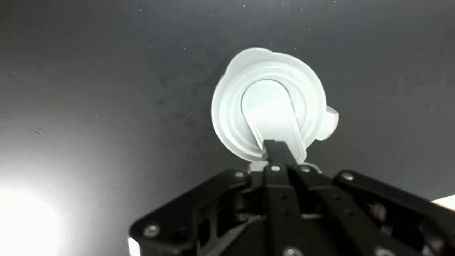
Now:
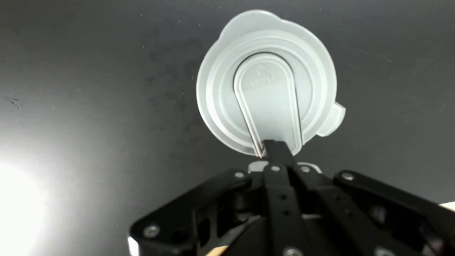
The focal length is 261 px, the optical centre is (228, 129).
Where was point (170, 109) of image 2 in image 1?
[180, 128]
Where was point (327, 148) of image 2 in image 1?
[329, 152]
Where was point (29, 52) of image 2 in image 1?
[51, 86]
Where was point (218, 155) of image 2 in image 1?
[226, 167]
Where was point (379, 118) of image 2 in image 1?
[373, 122]
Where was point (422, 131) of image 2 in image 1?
[414, 130]
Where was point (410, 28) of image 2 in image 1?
[392, 39]
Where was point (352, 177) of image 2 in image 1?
on the gripper
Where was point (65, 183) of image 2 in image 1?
[86, 203]
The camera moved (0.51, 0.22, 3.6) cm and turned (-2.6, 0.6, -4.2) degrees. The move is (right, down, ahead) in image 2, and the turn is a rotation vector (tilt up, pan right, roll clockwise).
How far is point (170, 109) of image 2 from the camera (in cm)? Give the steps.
Match in image 1: (180, 128)
Lens distortion: small
Without the rotation = (180, 128) rotated by (2.6, -0.6, 4.2) degrees = (178, 113)
Parallax in x = 178 − 170 = 8 px, too small to triangulate
Estimated depth ≈ 41.4 cm
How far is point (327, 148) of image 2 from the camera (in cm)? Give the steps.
Match in image 1: (329, 152)
Lens distortion: small
Without the rotation = (329, 152) rotated by (2.6, -0.6, 4.2) degrees = (324, 147)
Parallax in x = 324 − 327 = -3 px, too small to triangulate
Estimated depth ≈ 43.2 cm
